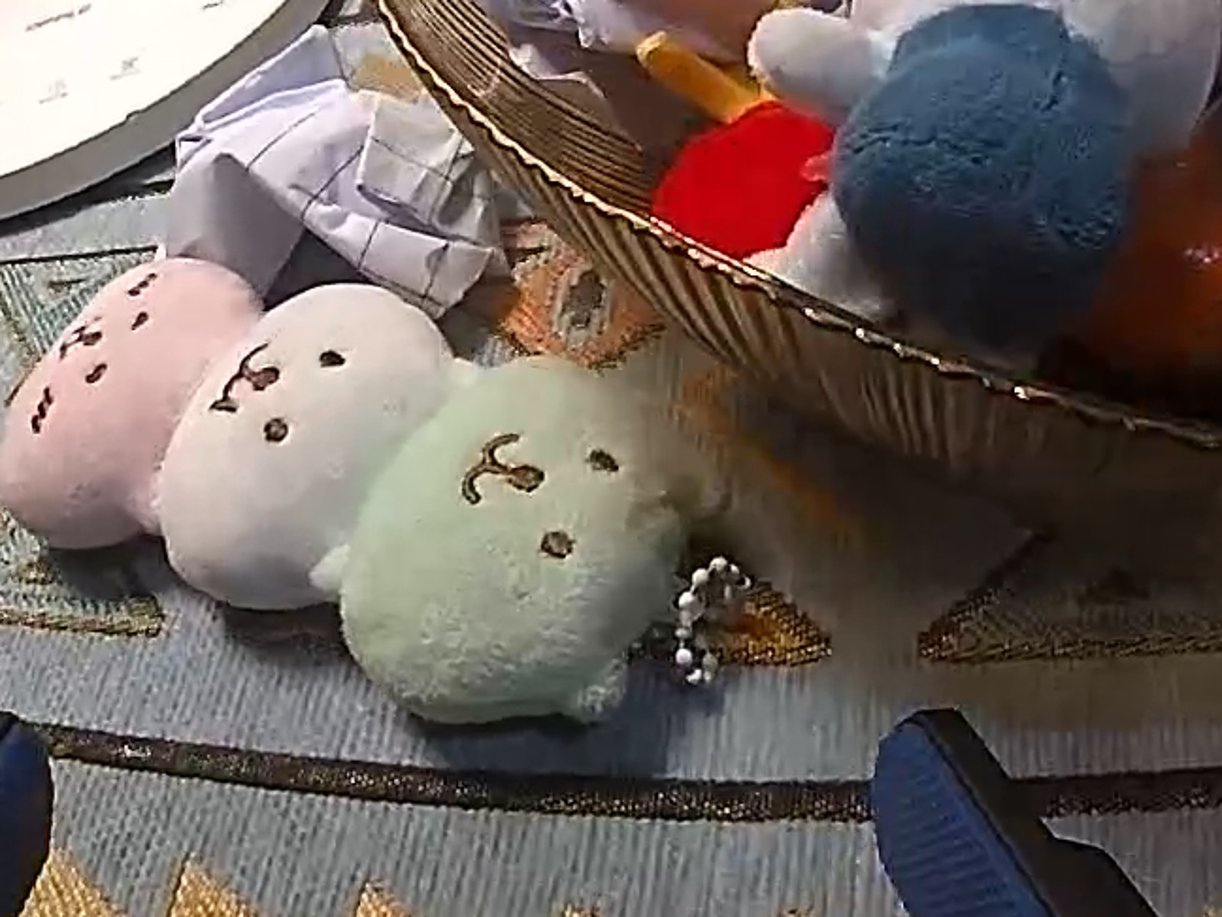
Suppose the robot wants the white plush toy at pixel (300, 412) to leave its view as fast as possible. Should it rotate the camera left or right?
Right
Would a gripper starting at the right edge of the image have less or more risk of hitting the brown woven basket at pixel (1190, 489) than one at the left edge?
More
